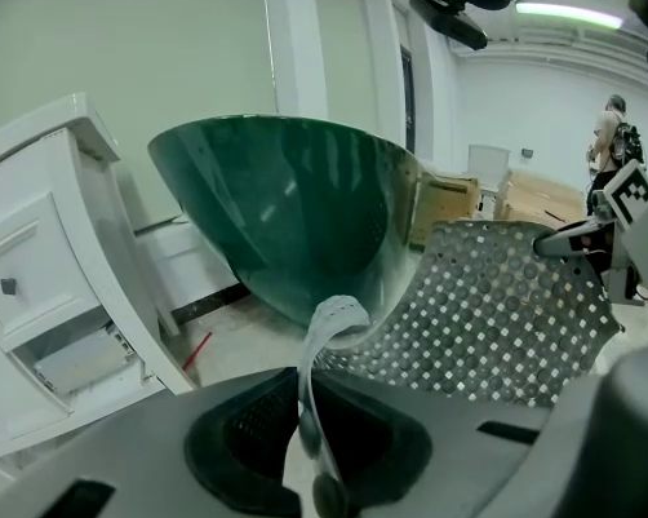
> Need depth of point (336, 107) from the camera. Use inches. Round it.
48
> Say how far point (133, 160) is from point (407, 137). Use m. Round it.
2.61
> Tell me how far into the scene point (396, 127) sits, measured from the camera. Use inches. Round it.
60
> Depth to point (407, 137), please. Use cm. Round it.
213
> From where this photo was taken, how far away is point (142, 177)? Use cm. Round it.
63
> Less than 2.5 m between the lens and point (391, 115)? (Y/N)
Y.
